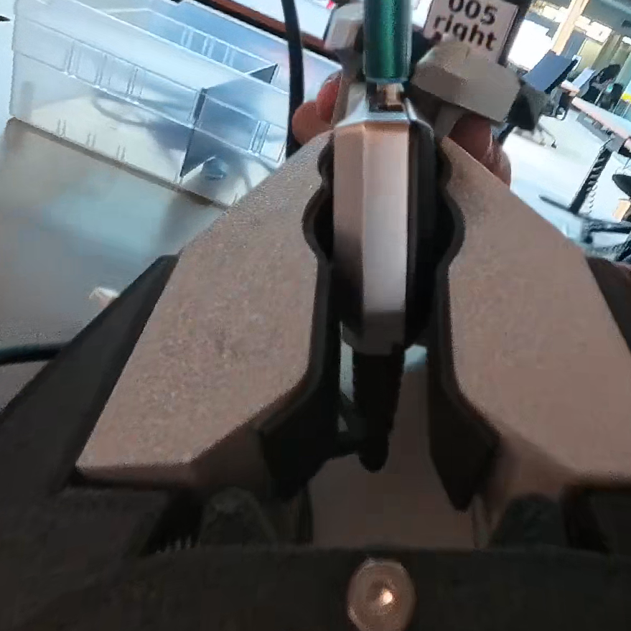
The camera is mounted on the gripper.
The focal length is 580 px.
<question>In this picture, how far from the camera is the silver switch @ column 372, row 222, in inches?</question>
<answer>3.8</answer>
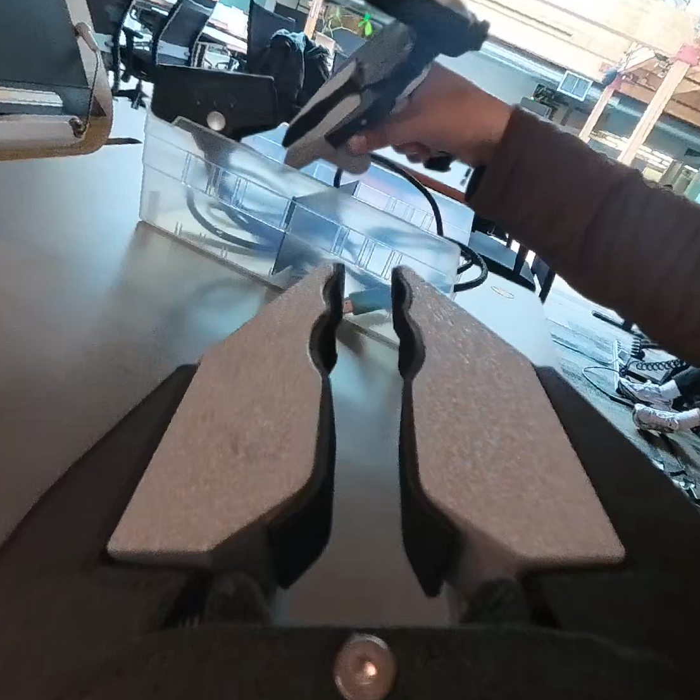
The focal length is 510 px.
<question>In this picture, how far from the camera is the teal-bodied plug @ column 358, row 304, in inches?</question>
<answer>17.2</answer>
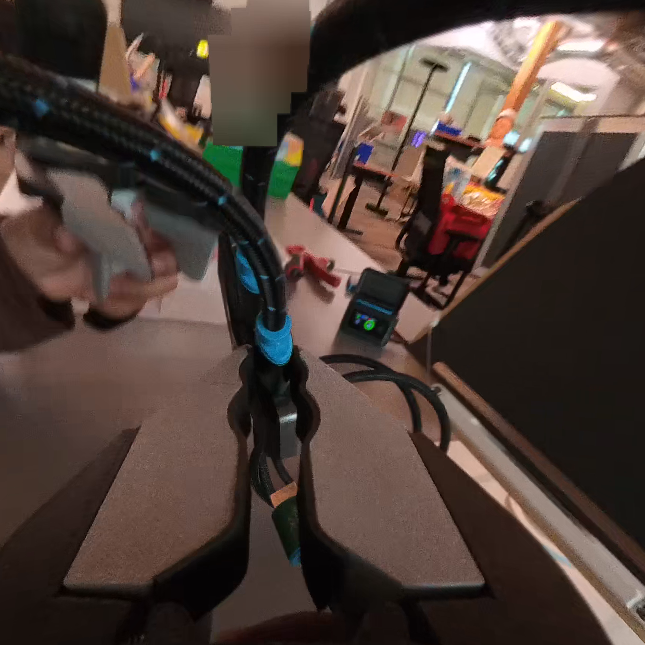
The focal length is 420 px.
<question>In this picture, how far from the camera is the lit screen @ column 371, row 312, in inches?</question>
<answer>24.7</answer>
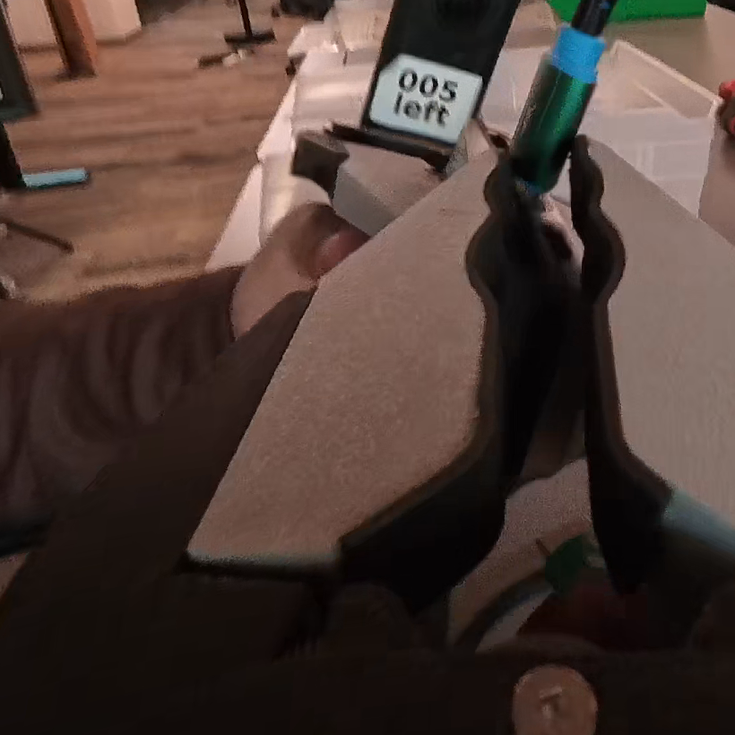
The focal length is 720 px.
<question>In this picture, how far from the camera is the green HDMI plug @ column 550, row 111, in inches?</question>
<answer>4.9</answer>
